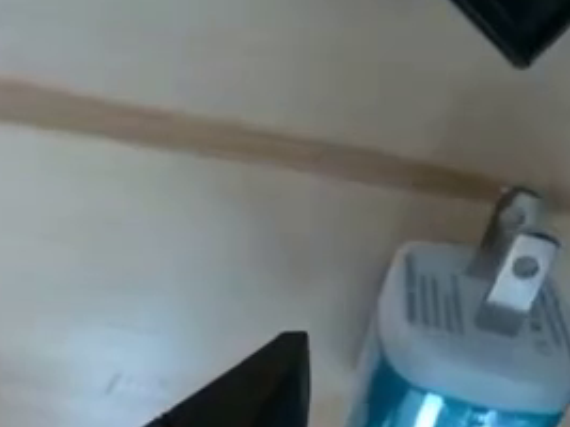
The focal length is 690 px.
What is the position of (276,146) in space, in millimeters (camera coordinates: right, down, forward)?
(-1, -10, 111)

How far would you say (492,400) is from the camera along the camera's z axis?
9.3cm

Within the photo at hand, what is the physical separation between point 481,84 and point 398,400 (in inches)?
1.94

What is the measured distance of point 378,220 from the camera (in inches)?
4.64

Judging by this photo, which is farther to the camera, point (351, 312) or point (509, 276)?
point (351, 312)

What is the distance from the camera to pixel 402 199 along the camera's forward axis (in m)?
0.115

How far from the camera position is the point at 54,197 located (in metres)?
0.116

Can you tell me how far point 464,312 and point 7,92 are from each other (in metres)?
0.074

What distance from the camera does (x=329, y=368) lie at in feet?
0.445

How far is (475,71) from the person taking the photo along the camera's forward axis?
0.340 ft

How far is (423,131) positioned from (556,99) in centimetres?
2.1

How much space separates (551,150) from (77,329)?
0.089 meters

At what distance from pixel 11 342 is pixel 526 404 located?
91 mm

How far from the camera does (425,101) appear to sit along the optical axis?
10.6 cm

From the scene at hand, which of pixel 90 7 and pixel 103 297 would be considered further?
pixel 103 297

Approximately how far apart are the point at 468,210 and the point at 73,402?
85mm

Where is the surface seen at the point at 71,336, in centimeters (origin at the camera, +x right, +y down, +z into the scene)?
(-3.8, 2.2, 13.1)

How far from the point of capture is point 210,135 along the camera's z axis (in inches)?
4.33

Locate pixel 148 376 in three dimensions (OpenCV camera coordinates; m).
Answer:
(-0.026, 0.032, 0.137)

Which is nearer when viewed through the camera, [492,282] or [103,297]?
[492,282]

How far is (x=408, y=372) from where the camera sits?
9.5cm
